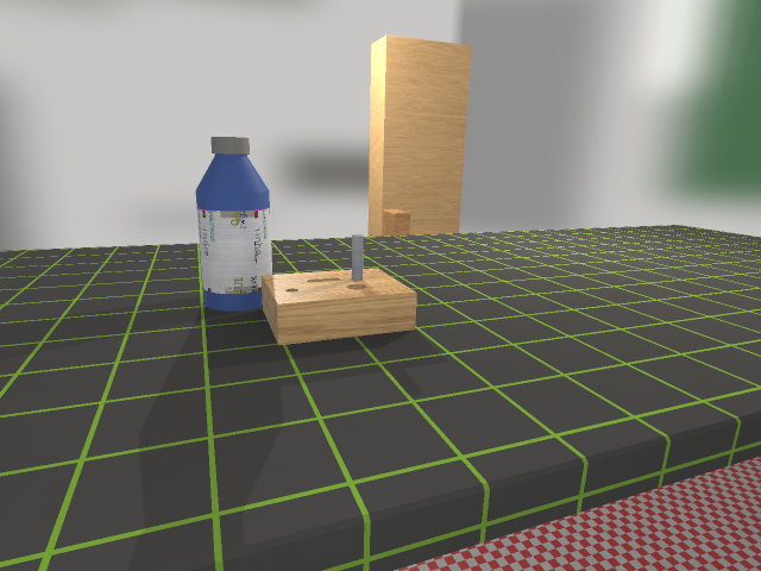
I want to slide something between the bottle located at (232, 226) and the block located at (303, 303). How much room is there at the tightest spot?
5 mm
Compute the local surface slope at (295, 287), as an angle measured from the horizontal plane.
3°
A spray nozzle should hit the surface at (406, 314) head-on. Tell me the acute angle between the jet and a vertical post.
90°
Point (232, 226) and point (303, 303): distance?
102 mm
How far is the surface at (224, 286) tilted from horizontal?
90°
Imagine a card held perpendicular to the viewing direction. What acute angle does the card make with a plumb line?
15°
